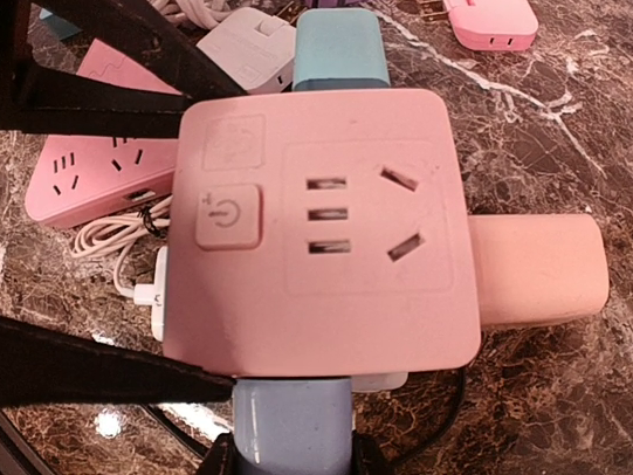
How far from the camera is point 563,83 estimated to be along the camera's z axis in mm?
206

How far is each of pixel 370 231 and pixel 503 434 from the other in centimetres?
14.9

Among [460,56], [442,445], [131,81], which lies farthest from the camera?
[460,56]

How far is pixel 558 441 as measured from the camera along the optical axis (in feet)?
0.503

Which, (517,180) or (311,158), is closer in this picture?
(311,158)

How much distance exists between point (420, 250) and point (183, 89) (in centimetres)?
6.2

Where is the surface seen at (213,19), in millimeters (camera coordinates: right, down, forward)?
(-64, -140, 225)

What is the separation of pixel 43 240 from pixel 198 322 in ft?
0.699

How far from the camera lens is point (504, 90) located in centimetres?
20.8

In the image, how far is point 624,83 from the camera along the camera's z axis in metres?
0.202

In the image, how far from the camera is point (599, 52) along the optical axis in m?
0.210

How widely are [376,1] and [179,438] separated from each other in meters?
0.288

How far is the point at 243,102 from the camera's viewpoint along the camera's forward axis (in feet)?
0.271

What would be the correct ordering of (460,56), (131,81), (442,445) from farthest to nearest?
(460,56)
(131,81)
(442,445)

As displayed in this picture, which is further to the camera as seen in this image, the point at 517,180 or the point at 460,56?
the point at 460,56

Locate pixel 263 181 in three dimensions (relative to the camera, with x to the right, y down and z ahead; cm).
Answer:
(-1.0, -1.1, 7.6)

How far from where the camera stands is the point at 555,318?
0.084m

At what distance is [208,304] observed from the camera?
70mm

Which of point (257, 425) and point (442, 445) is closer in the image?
point (257, 425)

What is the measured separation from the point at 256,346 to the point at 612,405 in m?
0.194

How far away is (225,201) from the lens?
7.5cm

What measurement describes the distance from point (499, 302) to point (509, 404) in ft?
0.375

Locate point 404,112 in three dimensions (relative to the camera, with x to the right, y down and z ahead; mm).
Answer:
(18, -26, 80)
